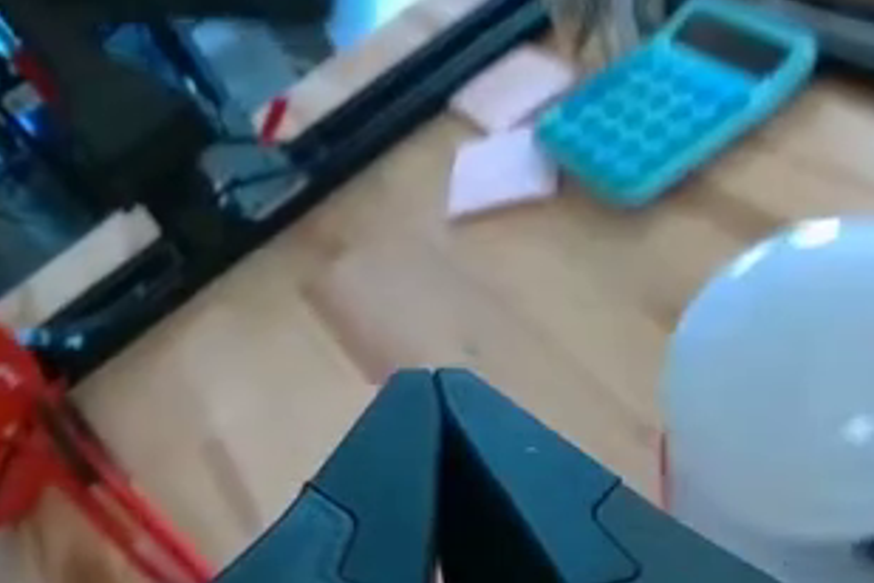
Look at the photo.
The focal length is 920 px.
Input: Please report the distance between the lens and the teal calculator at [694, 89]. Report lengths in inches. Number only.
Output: 22.2
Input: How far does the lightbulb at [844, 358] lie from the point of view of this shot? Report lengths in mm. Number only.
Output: 242
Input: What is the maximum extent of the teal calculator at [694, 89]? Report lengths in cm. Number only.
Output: 16.5
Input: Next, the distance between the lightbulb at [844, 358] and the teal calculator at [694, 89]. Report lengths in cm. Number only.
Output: 35.5
